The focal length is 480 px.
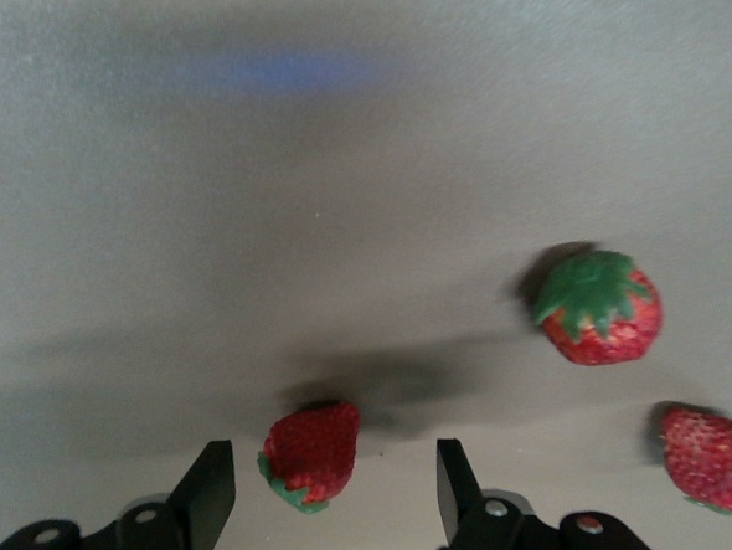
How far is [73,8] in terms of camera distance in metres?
0.11

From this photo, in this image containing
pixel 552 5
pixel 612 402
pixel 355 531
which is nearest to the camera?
pixel 552 5

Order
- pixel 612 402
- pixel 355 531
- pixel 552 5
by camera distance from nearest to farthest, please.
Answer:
pixel 552 5 → pixel 612 402 → pixel 355 531

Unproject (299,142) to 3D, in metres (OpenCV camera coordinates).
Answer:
(-0.018, -0.036, 0.129)

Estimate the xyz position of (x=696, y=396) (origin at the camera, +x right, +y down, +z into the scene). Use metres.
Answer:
(0.121, 0.044, 0.173)

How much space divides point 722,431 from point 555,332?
0.273ft

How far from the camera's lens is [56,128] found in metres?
0.13

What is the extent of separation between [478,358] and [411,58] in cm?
9.7

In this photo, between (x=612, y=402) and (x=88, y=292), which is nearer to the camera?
(x=88, y=292)

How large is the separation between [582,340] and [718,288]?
0.189ft

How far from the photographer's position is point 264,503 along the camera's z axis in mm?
202

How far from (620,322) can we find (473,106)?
0.07 metres

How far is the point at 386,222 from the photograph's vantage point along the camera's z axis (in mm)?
140

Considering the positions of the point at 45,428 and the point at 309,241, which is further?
the point at 45,428

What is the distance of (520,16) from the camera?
0.12 meters

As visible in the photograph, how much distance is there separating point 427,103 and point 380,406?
0.11m

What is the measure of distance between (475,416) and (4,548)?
14.0 centimetres

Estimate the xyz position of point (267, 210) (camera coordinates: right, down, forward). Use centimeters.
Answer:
(-2.8, -1.9, 13.9)

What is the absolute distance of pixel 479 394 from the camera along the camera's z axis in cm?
17.2

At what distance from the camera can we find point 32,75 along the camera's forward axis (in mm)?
121

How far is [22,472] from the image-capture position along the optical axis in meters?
0.19

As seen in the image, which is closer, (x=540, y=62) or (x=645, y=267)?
(x=540, y=62)

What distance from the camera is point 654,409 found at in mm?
175
